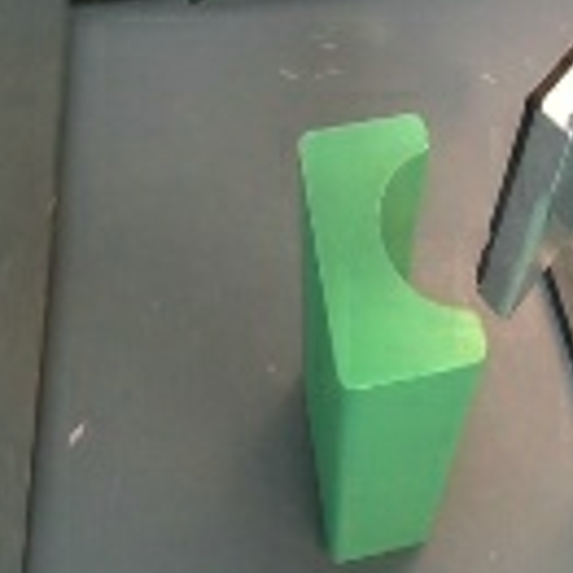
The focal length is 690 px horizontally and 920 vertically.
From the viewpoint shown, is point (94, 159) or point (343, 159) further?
point (94, 159)

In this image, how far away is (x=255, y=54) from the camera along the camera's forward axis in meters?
0.342

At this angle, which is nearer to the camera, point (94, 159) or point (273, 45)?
point (94, 159)

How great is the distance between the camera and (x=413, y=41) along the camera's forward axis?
343mm

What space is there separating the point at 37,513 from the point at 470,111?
0.228 m

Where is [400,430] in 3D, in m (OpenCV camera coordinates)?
(0.029, 0.027, 0.174)

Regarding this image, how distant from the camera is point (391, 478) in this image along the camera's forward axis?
196 mm

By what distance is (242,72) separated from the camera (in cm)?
33.6

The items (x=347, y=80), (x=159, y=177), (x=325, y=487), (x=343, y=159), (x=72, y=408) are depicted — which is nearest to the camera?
(x=343, y=159)

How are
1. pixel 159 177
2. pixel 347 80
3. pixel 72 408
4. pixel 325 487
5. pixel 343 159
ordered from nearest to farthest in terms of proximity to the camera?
pixel 343 159 → pixel 325 487 → pixel 72 408 → pixel 159 177 → pixel 347 80

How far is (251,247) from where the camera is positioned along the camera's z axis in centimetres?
29.4

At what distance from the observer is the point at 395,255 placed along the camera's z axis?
0.669ft

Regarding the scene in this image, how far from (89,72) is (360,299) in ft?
0.738

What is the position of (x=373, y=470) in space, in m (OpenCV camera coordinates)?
(0.024, 0.038, 0.190)

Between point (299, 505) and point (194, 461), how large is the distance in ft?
0.133

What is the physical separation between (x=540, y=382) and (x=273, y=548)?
4.45 inches

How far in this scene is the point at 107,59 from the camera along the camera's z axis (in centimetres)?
34.2

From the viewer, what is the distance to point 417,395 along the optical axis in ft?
0.534

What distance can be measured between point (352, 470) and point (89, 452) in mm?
116

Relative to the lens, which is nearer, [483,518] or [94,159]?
[483,518]

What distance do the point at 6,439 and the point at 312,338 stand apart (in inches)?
4.56

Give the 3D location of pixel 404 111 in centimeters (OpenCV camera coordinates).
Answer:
(5.7, -6.3, 32.4)

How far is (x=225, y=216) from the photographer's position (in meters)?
0.301
